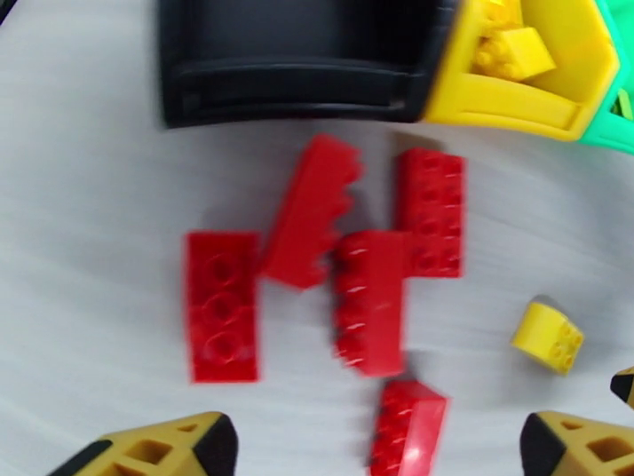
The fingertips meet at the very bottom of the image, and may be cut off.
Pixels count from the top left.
For alignment with the thick red lego at (220, 257), what lateral step should the arm take, in cm? Just the number. Positive means left.
+6.2
Work out how far left or right the yellow container at (556, 104) is from the claw. Use cm. Just the number. Positive means left.
-11.0
how far ahead of the gripper tips is the thick red lego at (220, 257) along its axis
Use cm. Just the number.
7.2
